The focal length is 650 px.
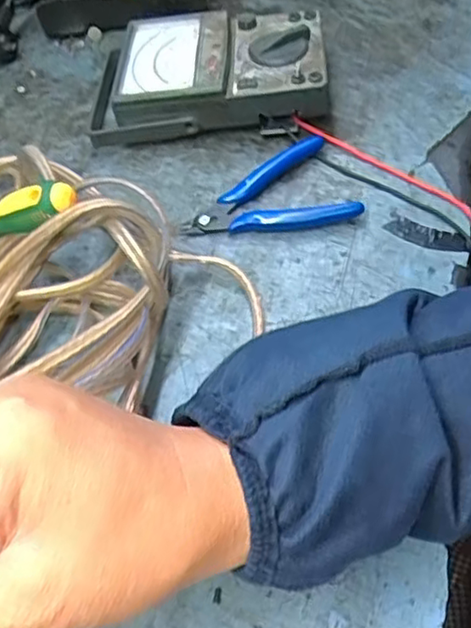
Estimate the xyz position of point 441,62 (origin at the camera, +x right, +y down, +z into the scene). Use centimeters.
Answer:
(17.6, -21.4, 53.8)

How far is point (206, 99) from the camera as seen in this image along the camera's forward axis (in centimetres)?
48.4

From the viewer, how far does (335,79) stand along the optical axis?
0.53m

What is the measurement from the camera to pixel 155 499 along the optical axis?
225 mm

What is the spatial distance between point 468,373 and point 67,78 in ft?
1.55

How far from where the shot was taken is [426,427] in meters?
0.26

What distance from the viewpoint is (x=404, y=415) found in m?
0.26

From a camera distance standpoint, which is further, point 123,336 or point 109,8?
point 109,8

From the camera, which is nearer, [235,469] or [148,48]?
[235,469]

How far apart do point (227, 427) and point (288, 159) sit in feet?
0.89

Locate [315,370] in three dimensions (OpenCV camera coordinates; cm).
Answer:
(3.2, 2.2, 26.1)

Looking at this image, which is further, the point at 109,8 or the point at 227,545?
the point at 109,8

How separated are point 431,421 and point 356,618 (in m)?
0.11

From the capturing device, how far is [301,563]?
0.25 m

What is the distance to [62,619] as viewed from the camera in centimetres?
21.3

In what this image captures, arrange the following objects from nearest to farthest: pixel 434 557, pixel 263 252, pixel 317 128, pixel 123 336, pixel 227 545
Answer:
pixel 227 545, pixel 434 557, pixel 123 336, pixel 263 252, pixel 317 128

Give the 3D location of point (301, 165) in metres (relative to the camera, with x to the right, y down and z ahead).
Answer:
(0.050, -0.111, 0.481)

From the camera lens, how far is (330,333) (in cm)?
28.0

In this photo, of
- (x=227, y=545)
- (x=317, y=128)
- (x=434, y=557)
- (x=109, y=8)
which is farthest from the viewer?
(x=109, y=8)

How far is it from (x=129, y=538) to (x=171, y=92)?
357mm

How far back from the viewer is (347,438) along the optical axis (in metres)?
0.25

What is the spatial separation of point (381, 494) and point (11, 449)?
134 millimetres

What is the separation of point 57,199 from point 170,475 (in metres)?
0.21
